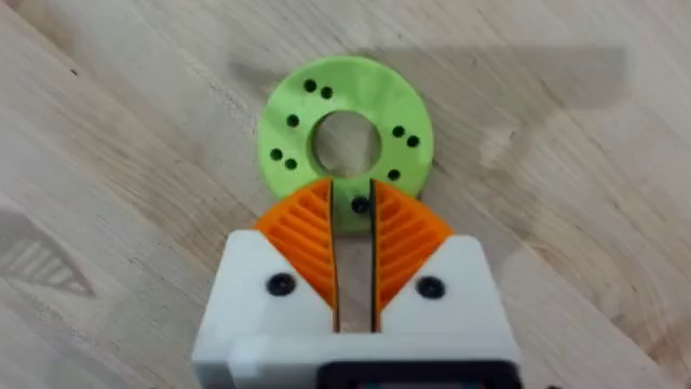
How far from the camera would you say the green disc seen at (346, 136) is, in cm?
Answer: 21.7 centimetres
Can you estimate how far the point at (46, 374) is from the green disc seen at (346, 136), in cm?
Answer: 24.7 centimetres
Need to know if the point at (220, 64) is further from the camera than the point at (46, 374). Write 1 for yes and 0 for no.
Answer: 0
Need depth of the point at (639, 326) from the camera. [cm]
Answer: 23.1 centimetres
What's the distance from my viewpoint to the point at (174, 369), in cm?
Answer: 24.9 centimetres
